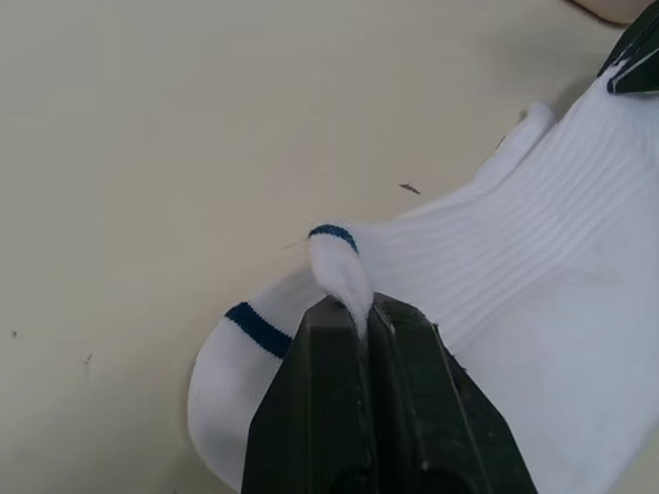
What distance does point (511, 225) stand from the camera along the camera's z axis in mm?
157

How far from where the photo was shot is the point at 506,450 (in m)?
0.062

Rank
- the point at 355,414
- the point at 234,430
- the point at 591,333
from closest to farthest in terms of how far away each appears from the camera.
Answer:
the point at 355,414, the point at 234,430, the point at 591,333

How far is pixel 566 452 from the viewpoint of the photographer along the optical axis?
0.125 meters

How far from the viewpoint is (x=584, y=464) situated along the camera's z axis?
0.409ft

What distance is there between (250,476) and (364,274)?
48 millimetres

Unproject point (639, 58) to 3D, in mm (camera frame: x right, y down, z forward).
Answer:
(116, -70, 193)

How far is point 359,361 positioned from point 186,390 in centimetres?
6.2

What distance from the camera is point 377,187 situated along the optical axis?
0.589ft

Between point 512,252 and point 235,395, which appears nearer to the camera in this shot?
point 235,395

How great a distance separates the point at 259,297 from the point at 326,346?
4.5 centimetres

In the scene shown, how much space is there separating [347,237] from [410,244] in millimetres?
21

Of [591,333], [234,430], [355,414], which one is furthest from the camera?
[591,333]

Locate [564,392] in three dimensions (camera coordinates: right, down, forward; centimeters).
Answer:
(6.1, 3.8, 13.2)

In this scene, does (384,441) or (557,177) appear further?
(557,177)

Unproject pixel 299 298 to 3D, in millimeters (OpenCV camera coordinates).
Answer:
(-7, 12, 115)

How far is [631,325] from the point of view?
148 mm

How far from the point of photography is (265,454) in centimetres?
6.1

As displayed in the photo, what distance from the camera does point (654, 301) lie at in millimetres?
155

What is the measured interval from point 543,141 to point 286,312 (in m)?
0.124

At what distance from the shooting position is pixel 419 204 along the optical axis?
0.594 feet

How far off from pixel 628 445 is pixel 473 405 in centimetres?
9.3

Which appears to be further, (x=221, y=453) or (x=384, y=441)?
(x=221, y=453)
